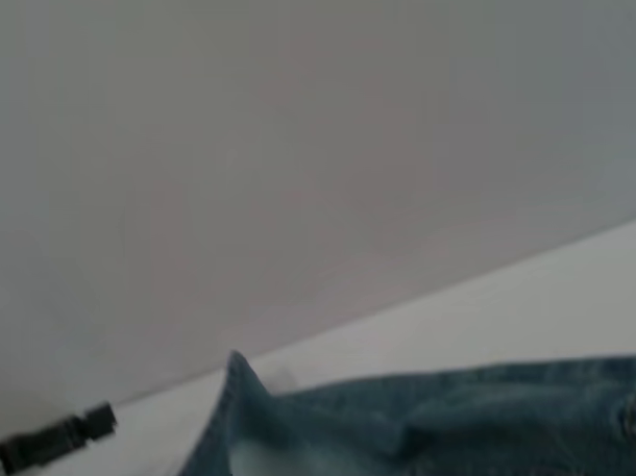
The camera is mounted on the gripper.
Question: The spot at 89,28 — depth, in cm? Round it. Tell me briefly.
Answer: The spot at 89,28 appears at a camera distance of 41 cm.

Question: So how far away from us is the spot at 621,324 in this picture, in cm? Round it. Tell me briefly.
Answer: From the viewpoint of this photo, the spot at 621,324 is 33 cm away.

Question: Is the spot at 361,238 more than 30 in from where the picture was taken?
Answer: No

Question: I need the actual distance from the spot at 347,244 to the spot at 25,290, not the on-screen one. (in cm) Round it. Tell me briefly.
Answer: The estimated distance from the spot at 25,290 to the spot at 347,244 is 37 cm.

